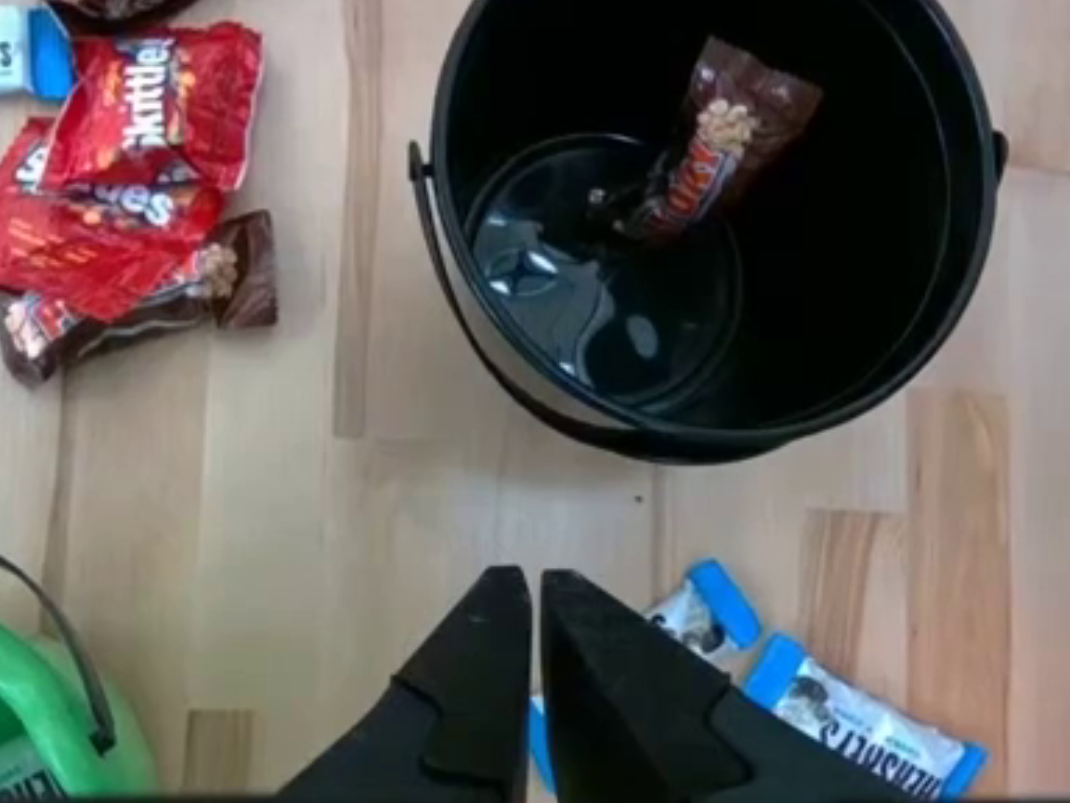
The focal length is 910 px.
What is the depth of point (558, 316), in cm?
33.3
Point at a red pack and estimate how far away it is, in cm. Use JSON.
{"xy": [157, 115], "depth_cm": 29.7}
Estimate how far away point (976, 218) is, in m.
0.232
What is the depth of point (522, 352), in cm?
21.4
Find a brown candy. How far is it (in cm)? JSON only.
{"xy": [218, 291], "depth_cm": 30.3}
